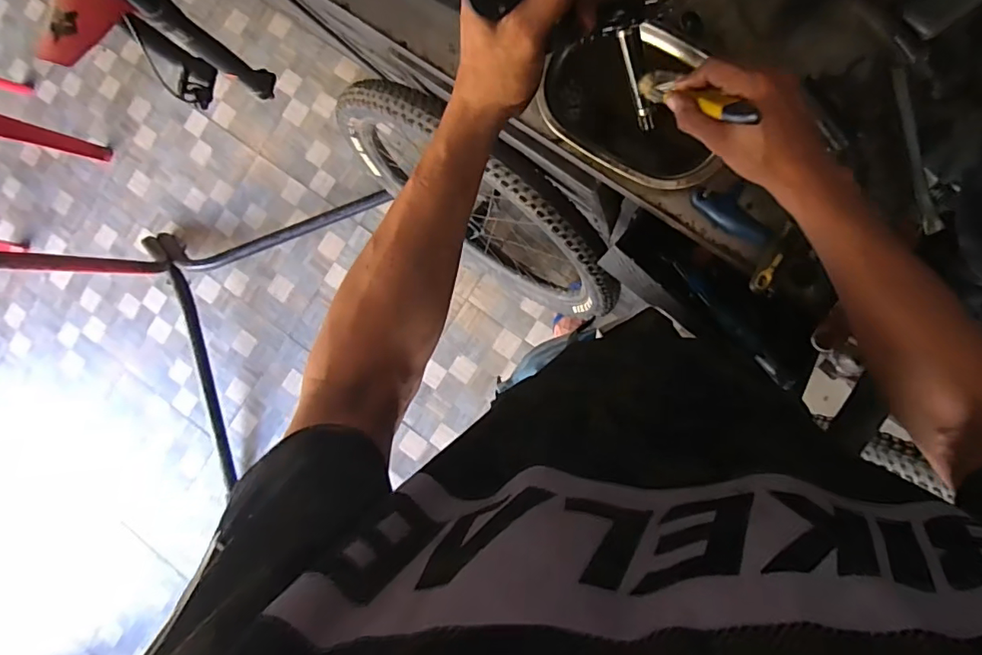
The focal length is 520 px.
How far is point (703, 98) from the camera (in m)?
0.446
